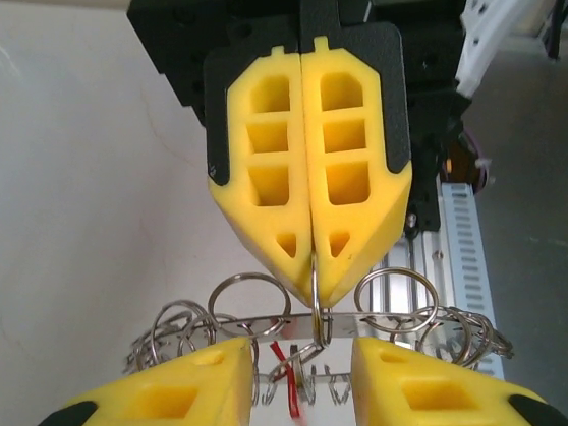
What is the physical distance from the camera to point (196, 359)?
0.263ft

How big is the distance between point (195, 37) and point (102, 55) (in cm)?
60.2

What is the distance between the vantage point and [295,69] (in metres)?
0.100

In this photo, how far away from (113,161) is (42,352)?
239 mm

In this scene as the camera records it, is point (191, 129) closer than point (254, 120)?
No

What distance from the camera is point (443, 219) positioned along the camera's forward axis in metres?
0.474

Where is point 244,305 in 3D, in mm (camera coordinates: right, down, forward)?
(-41, 97, 421)

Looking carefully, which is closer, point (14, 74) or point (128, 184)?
point (128, 184)

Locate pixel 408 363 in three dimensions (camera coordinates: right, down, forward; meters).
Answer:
(0.024, 0.029, 0.075)

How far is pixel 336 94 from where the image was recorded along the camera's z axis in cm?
10.3

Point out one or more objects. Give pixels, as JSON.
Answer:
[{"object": "red key", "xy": [292, 397]}, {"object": "keyring", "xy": [275, 323]}]

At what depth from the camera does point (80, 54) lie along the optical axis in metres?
0.630

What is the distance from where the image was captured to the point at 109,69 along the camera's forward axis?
612mm

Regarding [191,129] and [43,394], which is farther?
[191,129]

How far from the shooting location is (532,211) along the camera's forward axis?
480mm

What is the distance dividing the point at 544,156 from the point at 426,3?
0.507m

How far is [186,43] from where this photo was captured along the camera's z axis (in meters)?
0.122

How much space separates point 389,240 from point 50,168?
52.8cm
